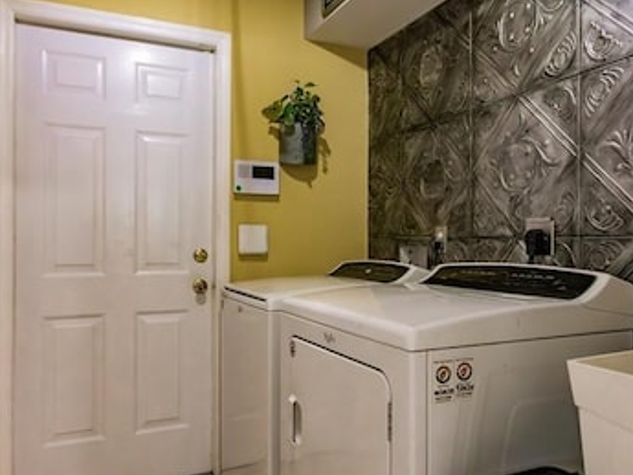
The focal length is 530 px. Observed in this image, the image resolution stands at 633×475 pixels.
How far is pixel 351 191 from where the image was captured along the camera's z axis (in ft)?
9.40

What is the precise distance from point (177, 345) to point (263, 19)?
1660mm

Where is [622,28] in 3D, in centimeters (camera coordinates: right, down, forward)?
(89, -61, 150)

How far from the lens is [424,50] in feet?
7.94

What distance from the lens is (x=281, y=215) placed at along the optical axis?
271cm

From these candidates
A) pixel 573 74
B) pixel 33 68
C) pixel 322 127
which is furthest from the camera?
pixel 322 127

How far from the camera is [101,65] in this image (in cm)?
243

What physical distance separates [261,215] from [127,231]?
63 centimetres

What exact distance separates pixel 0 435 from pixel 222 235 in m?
1.23

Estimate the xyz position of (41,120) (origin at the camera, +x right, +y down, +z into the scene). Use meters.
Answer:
(-1.18, -0.50, 2.34)

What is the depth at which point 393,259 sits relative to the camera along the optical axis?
8.77ft

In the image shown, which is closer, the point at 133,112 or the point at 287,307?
the point at 287,307

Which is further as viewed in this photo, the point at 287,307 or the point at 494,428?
the point at 287,307

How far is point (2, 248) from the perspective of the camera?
223cm

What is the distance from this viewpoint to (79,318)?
94.2 inches

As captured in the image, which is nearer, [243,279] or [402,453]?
[402,453]

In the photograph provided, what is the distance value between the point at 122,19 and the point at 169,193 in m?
0.80

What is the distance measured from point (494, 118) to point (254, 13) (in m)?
1.36

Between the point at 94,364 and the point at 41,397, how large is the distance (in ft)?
0.79

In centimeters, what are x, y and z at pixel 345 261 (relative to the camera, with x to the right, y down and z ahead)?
(16, 13, 282)

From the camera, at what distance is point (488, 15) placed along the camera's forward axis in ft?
6.62

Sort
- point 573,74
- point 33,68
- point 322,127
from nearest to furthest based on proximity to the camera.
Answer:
point 573,74
point 33,68
point 322,127

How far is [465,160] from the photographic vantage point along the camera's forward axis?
2165mm
